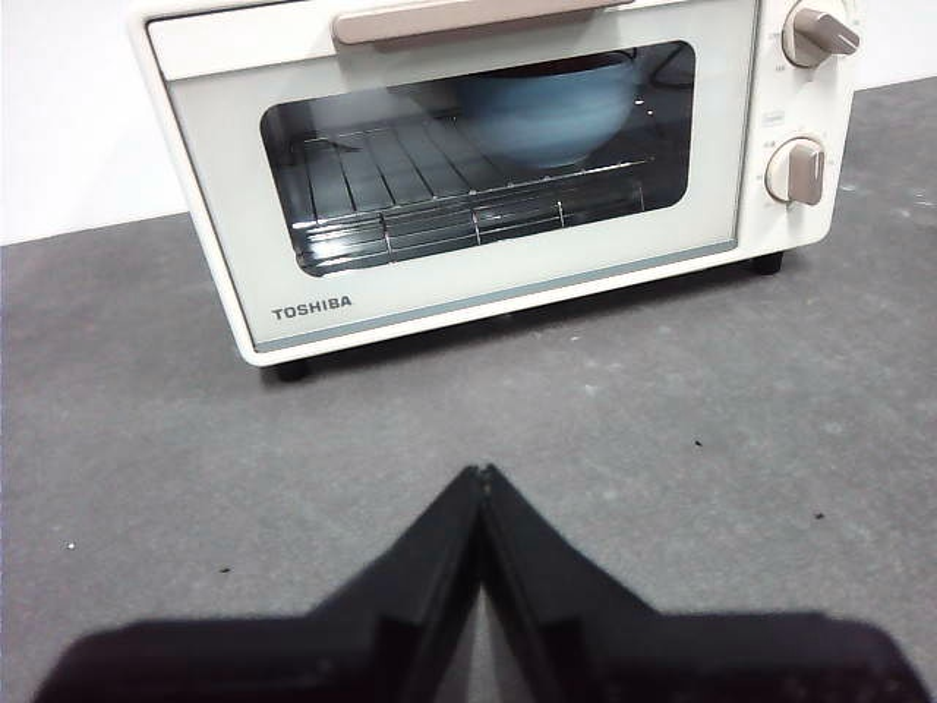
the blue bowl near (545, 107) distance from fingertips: 27.1 centimetres
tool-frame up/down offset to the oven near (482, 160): up: 4.3 centimetres
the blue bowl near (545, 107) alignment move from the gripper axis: right: 3.3 centimetres / up: 6.9 centimetres
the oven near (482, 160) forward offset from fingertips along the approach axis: 25.7 centimetres
